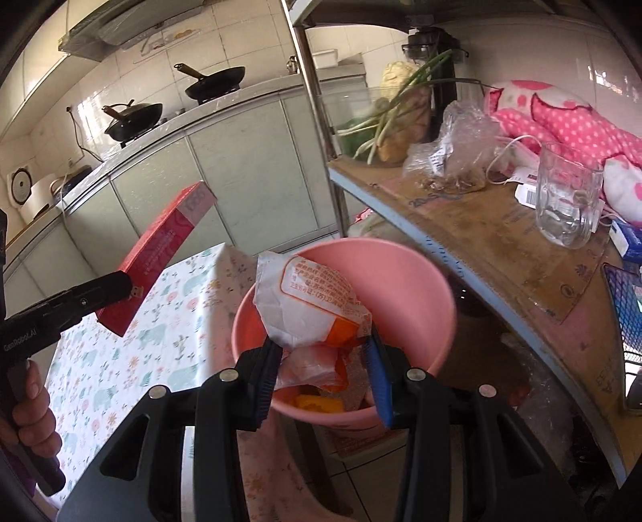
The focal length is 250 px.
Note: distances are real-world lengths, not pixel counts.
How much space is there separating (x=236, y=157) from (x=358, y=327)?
38.37 inches

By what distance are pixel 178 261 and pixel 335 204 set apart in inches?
32.72

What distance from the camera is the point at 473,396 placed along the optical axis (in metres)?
0.06

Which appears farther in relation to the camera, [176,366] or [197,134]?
[197,134]

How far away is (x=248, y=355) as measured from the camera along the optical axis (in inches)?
3.63

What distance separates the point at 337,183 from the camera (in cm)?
53.9

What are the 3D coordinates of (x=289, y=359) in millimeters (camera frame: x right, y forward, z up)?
(-14, 101, -41)

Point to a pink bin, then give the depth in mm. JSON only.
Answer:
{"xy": [417, 281], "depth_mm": 275}

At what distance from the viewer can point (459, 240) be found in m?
0.22

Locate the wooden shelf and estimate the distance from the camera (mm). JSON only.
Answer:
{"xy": [501, 240], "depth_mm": 203}

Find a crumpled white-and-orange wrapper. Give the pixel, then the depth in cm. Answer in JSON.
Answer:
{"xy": [309, 304], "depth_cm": 10.1}

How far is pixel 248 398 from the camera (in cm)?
7.0

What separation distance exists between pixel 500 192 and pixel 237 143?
2.982ft

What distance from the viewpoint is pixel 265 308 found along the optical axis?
10.8cm

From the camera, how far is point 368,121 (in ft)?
1.24

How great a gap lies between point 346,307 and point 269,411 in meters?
0.22

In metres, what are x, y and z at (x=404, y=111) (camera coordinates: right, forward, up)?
(0.142, 0.346, 0.263)

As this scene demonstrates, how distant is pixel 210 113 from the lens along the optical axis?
73.6cm

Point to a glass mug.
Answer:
(567,204)

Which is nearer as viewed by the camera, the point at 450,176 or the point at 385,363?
the point at 385,363

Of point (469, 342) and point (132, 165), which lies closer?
point (469, 342)
